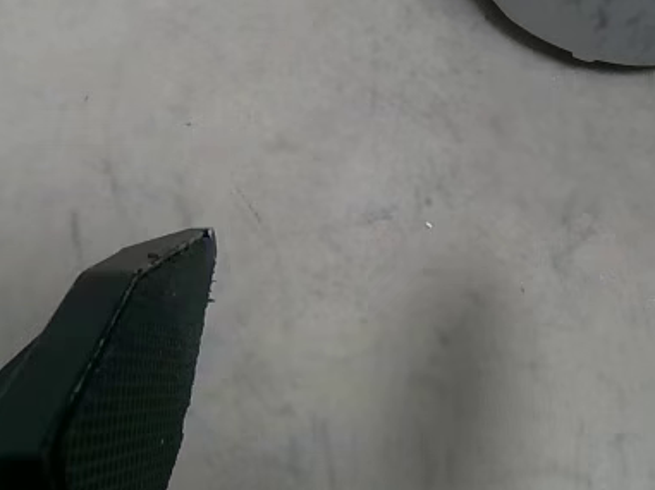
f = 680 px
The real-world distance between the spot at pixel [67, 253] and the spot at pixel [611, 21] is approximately 11.7 cm.
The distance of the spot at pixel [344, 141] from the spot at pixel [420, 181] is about 1.7 cm.
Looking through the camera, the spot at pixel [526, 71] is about 14.7 cm away.
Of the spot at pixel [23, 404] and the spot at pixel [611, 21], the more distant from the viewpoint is the spot at pixel [611, 21].
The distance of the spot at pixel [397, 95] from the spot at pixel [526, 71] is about 3.1 cm.
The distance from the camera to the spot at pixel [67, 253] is 12.0 cm.
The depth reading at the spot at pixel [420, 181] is 13.4 cm.
